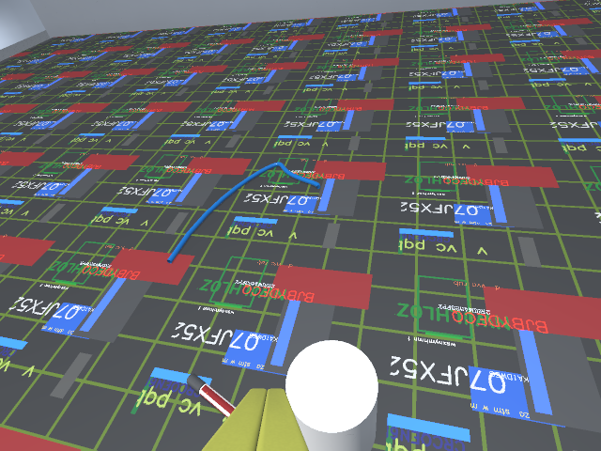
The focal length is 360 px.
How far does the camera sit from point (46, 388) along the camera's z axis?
24.4 centimetres

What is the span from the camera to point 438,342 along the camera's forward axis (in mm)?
234

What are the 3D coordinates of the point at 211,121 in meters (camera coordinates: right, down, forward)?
(-0.124, -0.145, 0.510)

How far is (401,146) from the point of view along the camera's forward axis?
40.6 centimetres

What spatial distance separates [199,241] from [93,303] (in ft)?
0.319

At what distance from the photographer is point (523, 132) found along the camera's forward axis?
1.301 ft

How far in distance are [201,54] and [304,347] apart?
2.256ft

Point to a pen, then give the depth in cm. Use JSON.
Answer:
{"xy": [210, 395], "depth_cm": 22.0}

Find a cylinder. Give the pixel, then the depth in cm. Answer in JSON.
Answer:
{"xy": [333, 396], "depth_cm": 16.3}

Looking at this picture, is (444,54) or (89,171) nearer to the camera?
(89,171)

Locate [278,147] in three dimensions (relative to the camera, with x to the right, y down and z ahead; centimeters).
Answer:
(-2.6, -9.2, 43.5)

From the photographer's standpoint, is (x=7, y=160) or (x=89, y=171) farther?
(x=7, y=160)

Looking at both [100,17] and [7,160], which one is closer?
[7,160]

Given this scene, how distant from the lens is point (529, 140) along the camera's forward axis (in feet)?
1.259

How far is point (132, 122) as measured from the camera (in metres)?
0.540

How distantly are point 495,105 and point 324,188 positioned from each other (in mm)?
253

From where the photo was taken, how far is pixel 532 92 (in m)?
0.458

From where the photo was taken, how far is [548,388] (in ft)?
0.675

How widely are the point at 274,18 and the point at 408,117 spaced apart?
1.898ft
